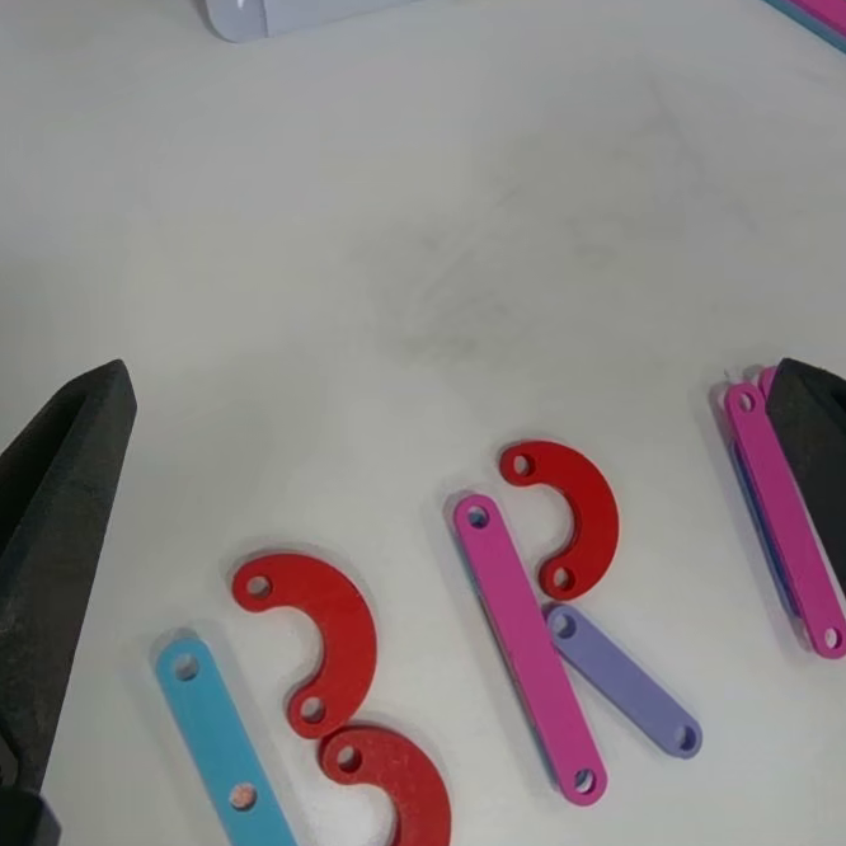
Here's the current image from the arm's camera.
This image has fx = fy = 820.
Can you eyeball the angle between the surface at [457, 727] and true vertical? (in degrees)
90 degrees
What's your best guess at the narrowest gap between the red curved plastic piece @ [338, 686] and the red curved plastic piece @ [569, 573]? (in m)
0.08 m
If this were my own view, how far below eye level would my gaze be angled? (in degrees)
70 degrees
